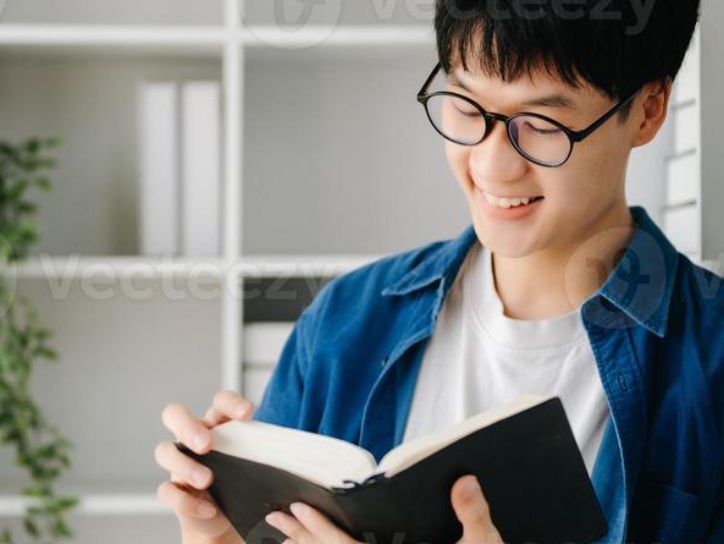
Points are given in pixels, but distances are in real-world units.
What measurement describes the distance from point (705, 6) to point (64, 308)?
1274 millimetres

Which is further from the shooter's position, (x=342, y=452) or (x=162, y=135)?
(x=162, y=135)

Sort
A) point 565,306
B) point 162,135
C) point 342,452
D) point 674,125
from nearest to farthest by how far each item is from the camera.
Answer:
point 342,452
point 565,306
point 674,125
point 162,135

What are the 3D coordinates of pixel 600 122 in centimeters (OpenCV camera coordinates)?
(21, -13, 127)

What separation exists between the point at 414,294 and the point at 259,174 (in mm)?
1086

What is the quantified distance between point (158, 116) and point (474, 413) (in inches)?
41.8

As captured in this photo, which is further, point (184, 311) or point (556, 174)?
point (184, 311)

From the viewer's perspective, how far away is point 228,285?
7.09ft

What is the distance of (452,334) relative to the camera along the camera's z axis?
4.59 ft

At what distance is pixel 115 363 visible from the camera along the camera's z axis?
2.46 metres

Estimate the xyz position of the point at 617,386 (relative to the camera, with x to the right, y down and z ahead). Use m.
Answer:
(0.24, 0.11, 1.31)

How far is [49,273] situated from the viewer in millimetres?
2139

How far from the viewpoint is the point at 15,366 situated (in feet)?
7.23

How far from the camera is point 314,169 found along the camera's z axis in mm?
2474

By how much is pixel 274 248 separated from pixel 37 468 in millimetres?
564

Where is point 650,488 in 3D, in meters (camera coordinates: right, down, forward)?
(0.27, 0.20, 1.32)

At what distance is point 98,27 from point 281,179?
426 millimetres

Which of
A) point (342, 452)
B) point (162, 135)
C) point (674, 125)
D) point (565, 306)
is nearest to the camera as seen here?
point (342, 452)

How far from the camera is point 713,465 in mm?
1333

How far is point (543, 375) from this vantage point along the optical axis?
1345mm

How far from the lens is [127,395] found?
246 centimetres

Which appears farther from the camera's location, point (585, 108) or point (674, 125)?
point (674, 125)

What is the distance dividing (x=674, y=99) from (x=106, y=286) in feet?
3.39
